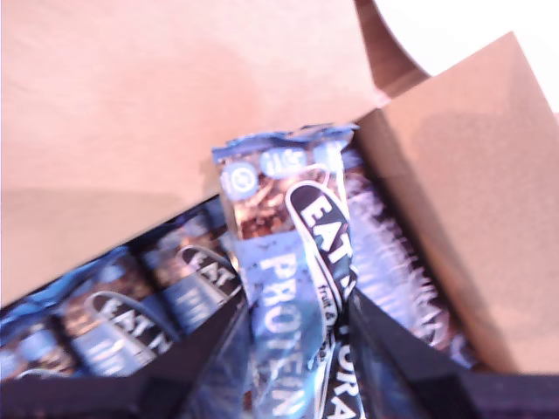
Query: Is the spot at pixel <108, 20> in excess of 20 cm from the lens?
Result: no
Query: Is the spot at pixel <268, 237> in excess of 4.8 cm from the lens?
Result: yes
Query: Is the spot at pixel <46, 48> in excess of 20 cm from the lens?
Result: no
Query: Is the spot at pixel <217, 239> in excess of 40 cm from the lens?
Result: no
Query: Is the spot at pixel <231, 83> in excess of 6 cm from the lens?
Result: yes
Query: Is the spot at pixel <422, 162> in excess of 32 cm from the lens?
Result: no
